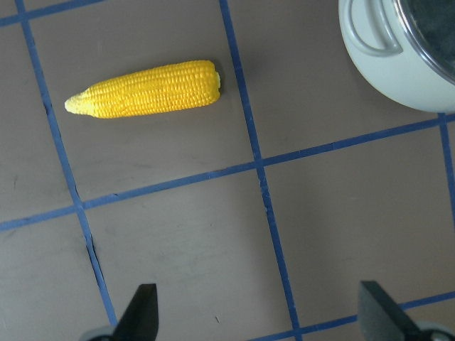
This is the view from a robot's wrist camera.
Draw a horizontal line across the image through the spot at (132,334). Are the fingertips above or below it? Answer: The fingertips appear above the spot at (132,334) in the image.
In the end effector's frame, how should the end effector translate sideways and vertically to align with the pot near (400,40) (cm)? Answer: The in-plane displacement from the gripper axis to the pot near (400,40) amounts to 13.2 cm right and 15.5 cm up.
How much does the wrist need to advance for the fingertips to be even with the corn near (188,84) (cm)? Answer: Around 21.7 cm to go.
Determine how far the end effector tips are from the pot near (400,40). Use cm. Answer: The gap is 24.2 cm.
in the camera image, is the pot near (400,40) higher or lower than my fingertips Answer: The pot near (400,40) is higher in the camera image.
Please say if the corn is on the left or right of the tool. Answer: Left, judging by the image.
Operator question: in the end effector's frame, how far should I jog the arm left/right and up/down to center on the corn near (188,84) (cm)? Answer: It's 5.7 cm left and 13.1 cm up in the gripper's frame.
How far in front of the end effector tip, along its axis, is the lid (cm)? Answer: 12.8 cm from the fingertips.
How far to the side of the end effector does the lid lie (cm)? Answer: Maybe 15.7 cm right.
